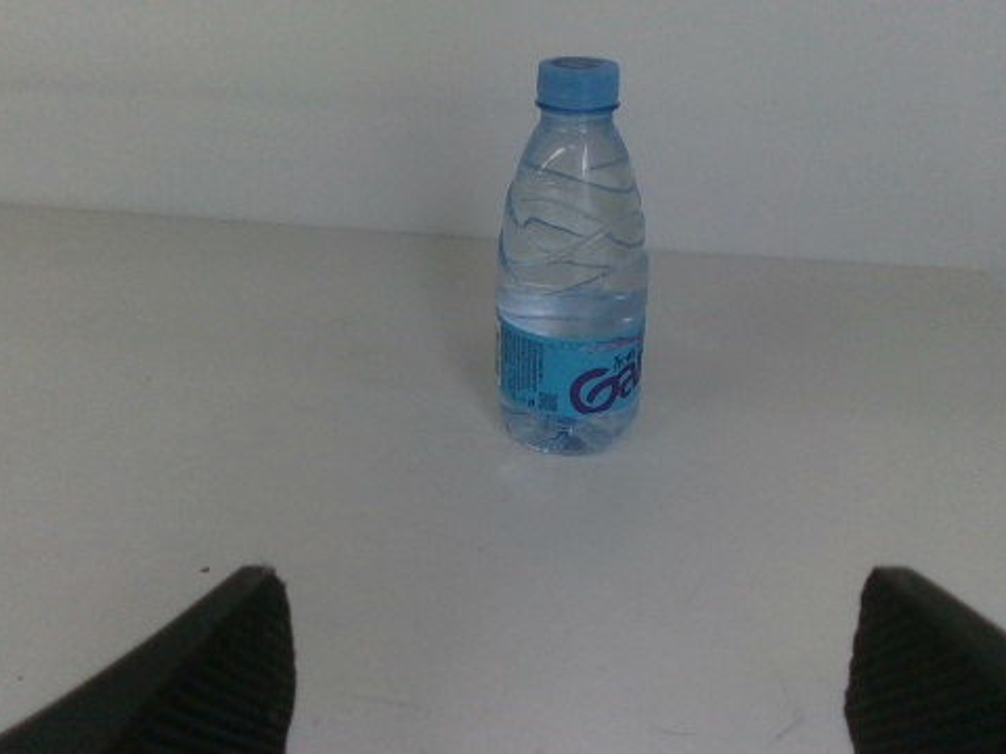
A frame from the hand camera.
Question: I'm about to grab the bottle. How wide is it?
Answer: 6.1 centimeters

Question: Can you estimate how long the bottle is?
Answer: 16.6 centimeters

